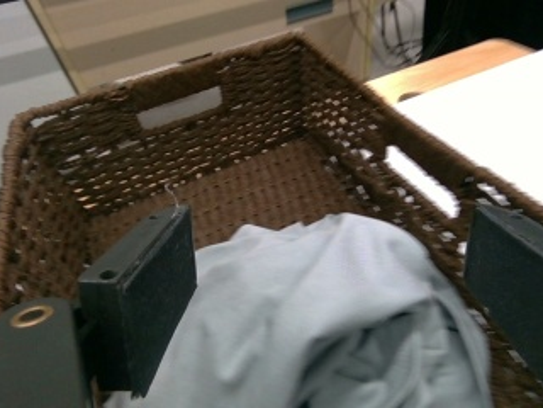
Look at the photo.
Operator: So how far is the grey cloth at (314, 323) from the surface at (498, 96)? (Unit: centimetres) Round it. Reply in plain English.
Robot: It comes to 43cm.
Operator: Is the wicker basket at (212, 162) further back in the scene than the grey cloth at (314, 323)?
Robot: Yes
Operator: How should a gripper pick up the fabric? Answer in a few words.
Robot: Pinch a raised fold and lift
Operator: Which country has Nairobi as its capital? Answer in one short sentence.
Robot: Nairobi is the capital of Kenya.
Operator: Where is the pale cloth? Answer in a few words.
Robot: Inside the brown woven basket
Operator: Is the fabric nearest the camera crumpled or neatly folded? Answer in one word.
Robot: Crumpled
